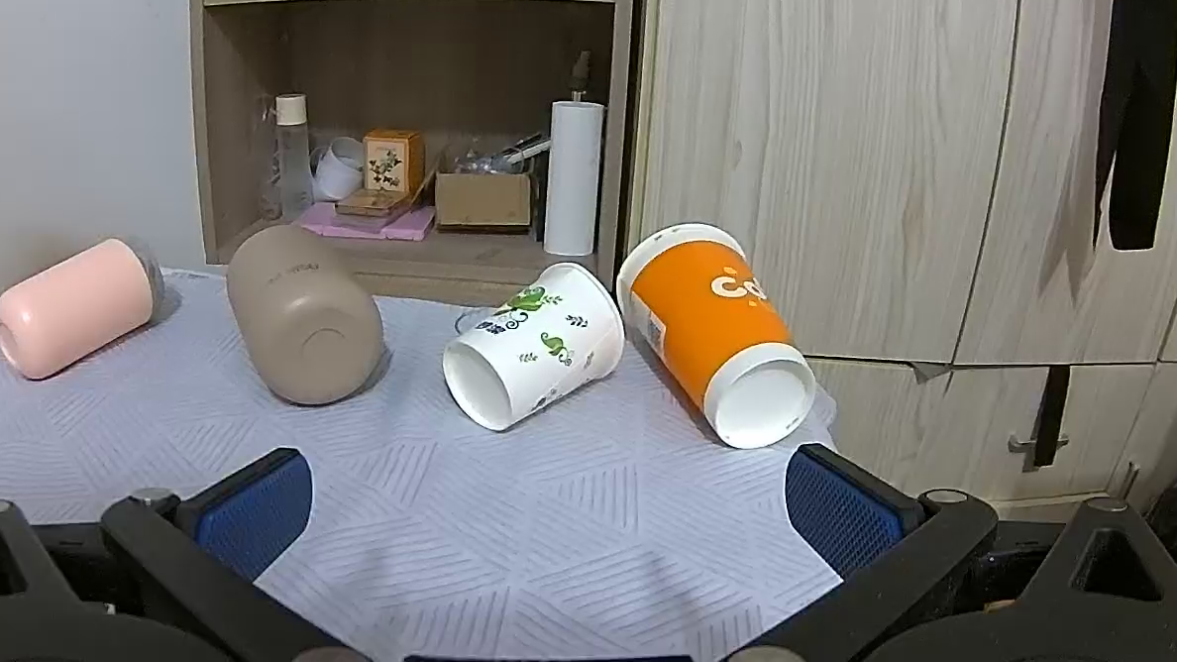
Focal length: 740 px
(1) If the left and right halves of the photo were swapped, would the pink cup at 78,317 end up in the left half?
Solution: No.
(2) Which should a helper touch first if told to work through the objects from left to right in this photo, the taupe cup at 301,328 or the pink cup at 78,317?
Solution: The pink cup.
(3) Keeping the taupe cup at 301,328 visible while masking the orange cup at 712,328, from which side of the image should a card slide in: left or right?
Solution: Right.
